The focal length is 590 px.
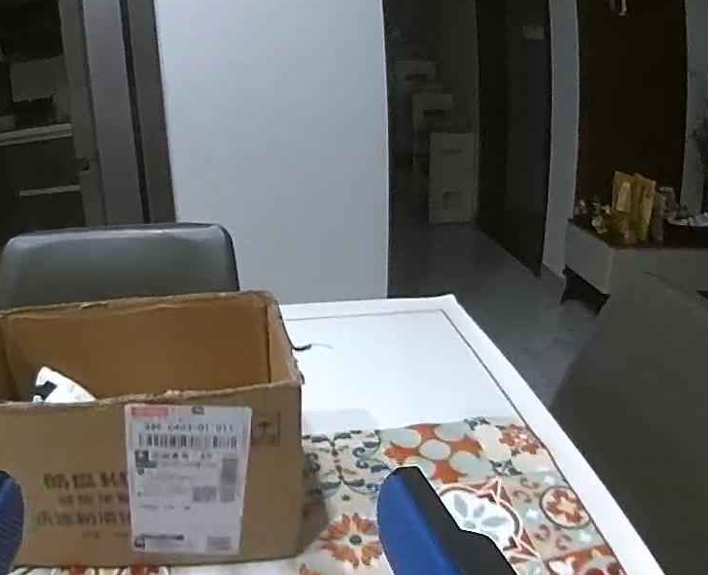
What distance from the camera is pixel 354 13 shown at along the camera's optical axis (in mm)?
1423

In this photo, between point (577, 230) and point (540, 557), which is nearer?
point (540, 557)

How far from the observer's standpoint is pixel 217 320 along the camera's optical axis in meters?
0.46

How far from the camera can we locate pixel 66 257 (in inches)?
30.53

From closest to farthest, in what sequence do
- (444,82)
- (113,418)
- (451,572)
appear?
1. (451,572)
2. (113,418)
3. (444,82)

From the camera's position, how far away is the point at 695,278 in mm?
2342

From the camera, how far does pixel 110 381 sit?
0.45 meters

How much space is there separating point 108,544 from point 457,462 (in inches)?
11.74

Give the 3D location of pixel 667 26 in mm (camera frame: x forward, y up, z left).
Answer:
(2307, 1195, -1550)

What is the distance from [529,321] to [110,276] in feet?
6.72

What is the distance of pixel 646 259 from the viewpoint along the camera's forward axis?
7.398ft

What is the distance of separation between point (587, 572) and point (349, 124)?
4.336ft

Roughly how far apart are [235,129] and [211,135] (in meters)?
0.06

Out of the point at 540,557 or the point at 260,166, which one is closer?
the point at 540,557

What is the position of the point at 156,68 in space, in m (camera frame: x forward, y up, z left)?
(1.380, 0.570, 0.478)

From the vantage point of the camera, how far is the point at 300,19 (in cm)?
140.4

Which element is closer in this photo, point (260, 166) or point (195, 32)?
point (195, 32)

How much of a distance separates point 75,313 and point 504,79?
10.553 feet

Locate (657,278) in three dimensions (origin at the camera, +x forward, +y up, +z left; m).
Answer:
(0.582, 0.013, -0.334)

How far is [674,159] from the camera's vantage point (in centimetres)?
255.6

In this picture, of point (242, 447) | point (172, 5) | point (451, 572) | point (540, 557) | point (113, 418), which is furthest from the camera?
point (172, 5)

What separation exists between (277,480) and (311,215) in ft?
4.21

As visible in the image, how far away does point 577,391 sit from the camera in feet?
2.08
